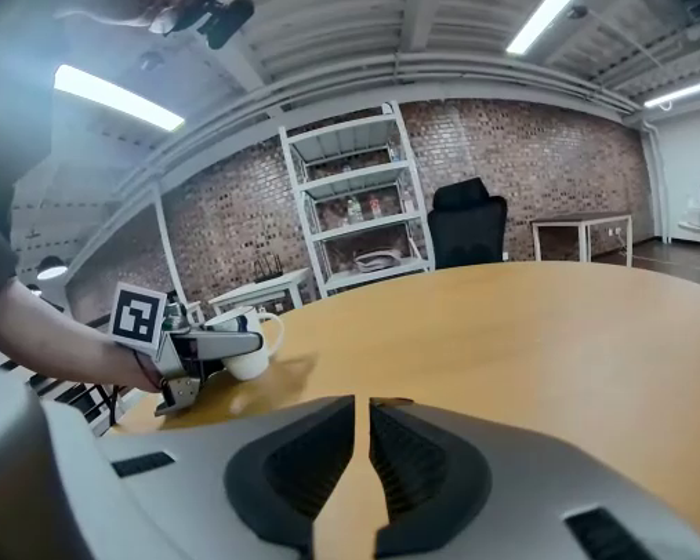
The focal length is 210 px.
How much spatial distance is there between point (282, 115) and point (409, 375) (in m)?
2.765

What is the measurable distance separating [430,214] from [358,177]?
24.69 inches

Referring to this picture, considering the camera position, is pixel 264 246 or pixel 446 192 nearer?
pixel 446 192

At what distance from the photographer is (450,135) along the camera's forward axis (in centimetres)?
187.8

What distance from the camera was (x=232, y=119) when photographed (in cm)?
170.8

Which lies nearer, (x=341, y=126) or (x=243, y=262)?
(x=341, y=126)

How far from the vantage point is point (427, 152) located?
194.1 cm

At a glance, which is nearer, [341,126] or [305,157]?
[341,126]

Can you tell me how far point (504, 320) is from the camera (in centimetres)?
23.2

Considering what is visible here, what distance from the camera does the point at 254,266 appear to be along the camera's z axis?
2350mm

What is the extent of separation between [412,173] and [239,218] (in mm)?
1916

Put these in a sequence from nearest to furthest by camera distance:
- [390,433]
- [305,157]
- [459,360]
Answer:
[390,433] < [459,360] < [305,157]

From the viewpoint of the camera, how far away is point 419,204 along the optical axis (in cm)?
150.9

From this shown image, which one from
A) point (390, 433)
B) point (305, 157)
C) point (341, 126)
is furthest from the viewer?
point (305, 157)

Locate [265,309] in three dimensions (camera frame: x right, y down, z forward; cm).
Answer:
(-98.9, 33.9, 236.6)

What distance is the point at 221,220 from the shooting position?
7.526ft

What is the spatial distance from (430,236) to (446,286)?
47.69 inches

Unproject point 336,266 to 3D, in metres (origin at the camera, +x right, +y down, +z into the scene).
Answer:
(-0.146, -0.140, 2.221)

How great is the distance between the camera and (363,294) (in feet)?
1.825

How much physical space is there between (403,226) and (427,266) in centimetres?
58.9

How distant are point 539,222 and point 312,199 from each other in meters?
2.454

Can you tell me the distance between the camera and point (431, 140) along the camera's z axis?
75.22 inches

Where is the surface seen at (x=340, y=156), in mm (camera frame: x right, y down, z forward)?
(-107, -1244, 1968)
